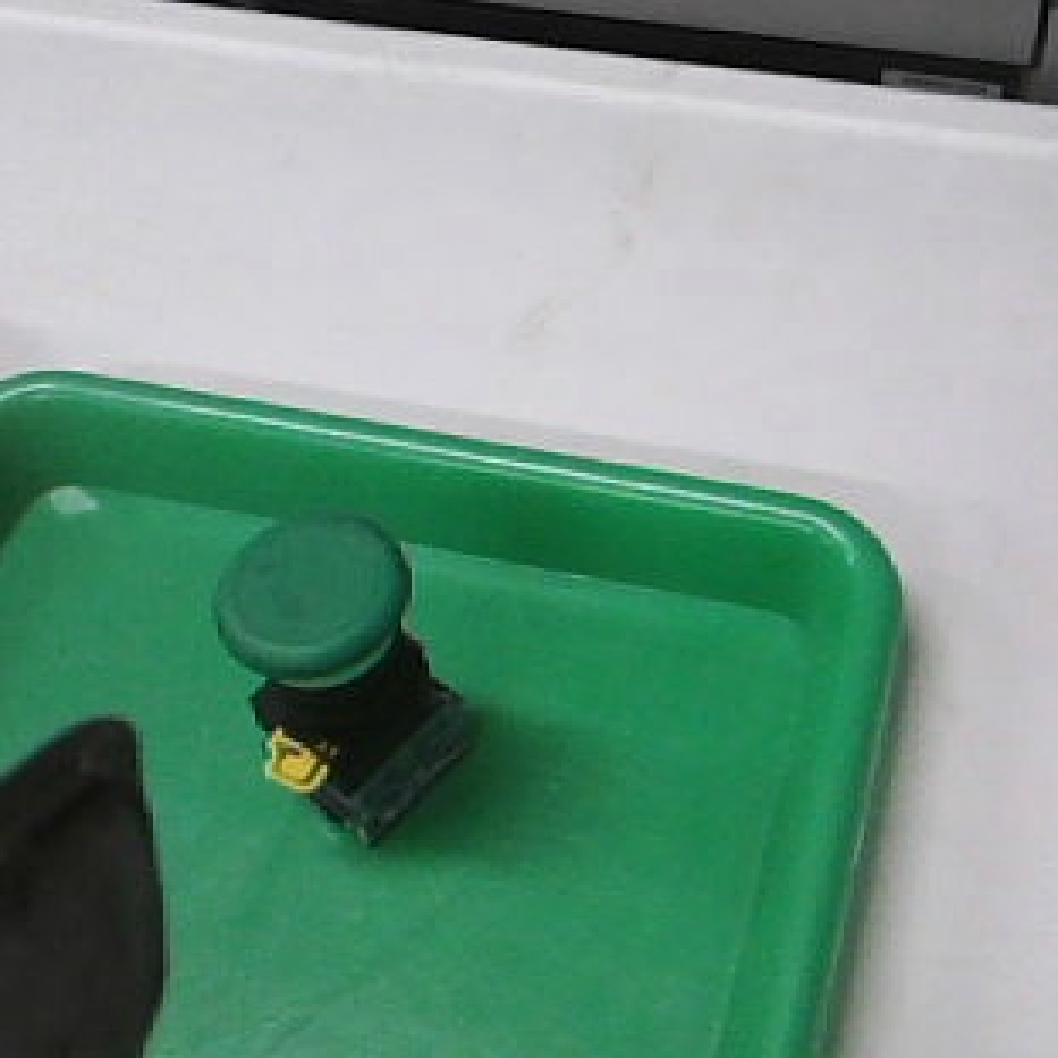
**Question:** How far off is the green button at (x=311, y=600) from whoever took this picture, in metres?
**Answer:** 0.33 m

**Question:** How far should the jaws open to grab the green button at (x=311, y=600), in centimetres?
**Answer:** 4 cm

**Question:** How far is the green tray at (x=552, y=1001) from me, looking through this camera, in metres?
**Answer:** 0.36 m

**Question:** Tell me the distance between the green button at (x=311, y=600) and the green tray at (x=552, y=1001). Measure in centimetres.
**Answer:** 10 cm

